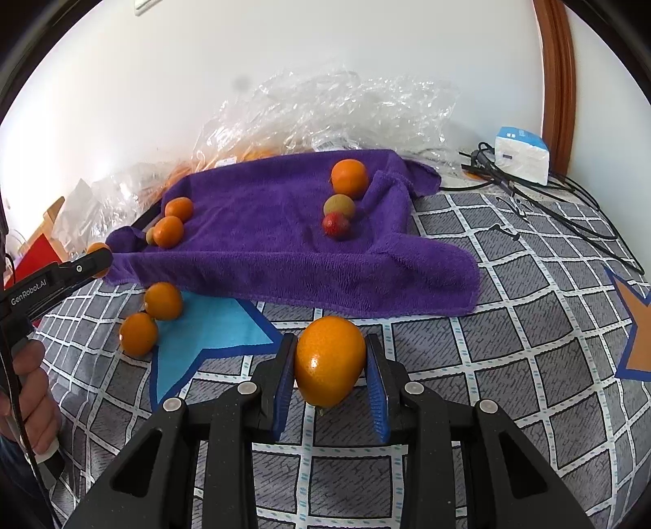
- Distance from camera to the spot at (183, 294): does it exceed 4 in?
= yes
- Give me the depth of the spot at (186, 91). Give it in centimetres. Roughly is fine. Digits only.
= 34
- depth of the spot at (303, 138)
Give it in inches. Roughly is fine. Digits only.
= 13
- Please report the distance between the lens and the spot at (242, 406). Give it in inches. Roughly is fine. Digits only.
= 3
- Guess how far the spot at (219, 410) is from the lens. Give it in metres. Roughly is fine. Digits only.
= 0.06
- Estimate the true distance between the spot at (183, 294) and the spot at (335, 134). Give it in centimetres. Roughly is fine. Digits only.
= 28
